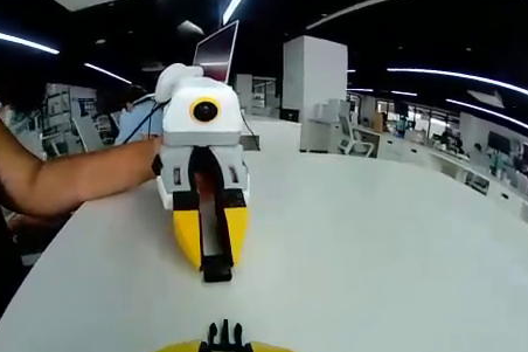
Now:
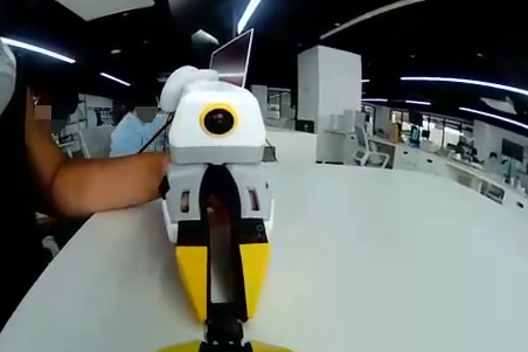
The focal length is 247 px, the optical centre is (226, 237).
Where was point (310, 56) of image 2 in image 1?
[295, 46]
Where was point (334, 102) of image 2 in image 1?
[319, 91]
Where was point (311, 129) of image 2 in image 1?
[295, 118]
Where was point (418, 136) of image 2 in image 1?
[404, 126]
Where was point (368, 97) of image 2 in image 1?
[354, 87]
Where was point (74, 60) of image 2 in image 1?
[58, 51]
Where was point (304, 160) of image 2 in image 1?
[288, 149]
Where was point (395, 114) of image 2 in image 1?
[381, 104]
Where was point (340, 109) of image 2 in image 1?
[325, 98]
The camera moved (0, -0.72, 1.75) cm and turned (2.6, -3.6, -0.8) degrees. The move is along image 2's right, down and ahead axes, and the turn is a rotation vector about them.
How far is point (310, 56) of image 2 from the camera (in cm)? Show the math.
Same point in image 1: (295, 46)
Lens distortion: too large to triangulate
Depth ≈ 367.2 cm
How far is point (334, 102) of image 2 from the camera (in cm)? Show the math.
Same point in image 1: (319, 91)
Lens distortion: too large to triangulate
Depth ≈ 378.7 cm
